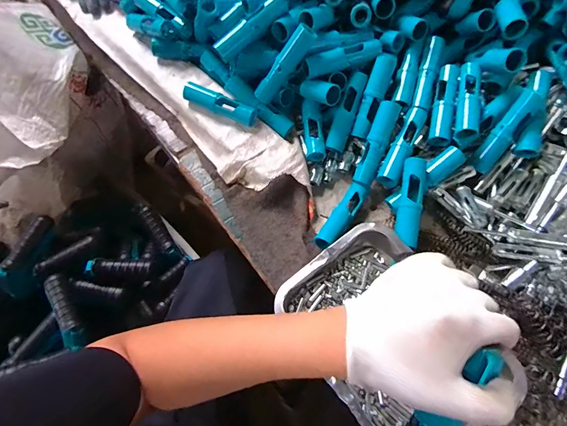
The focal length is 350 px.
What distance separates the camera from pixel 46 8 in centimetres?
71.3

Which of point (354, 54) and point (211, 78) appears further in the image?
point (211, 78)

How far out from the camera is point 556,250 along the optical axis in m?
0.448

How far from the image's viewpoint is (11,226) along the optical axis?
0.732 m

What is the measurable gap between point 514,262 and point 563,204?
106 mm

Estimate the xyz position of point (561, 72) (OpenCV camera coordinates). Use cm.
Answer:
(38.9, -19.7, 48.9)

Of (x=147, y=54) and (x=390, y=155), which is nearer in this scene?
(x=390, y=155)

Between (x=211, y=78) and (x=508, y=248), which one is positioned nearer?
(x=508, y=248)

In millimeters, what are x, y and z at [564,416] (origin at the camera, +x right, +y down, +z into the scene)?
(311, 225, 386)

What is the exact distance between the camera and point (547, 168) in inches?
20.20

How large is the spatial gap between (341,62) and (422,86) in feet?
0.427

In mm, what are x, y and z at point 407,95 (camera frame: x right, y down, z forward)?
(186, -176, 524)

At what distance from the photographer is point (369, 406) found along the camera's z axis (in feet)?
1.298

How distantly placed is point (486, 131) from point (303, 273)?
34.2 cm

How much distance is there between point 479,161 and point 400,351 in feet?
1.229

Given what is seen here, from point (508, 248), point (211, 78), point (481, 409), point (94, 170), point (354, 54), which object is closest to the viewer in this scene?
point (481, 409)

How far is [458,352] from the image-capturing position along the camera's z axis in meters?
0.230

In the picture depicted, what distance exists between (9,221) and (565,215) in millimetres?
997

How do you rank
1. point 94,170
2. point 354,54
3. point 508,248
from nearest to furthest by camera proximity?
1. point 508,248
2. point 354,54
3. point 94,170

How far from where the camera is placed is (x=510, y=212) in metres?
0.505

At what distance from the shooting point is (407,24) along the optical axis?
0.520m

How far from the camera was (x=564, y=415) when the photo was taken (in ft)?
1.268

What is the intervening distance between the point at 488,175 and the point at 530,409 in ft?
1.001
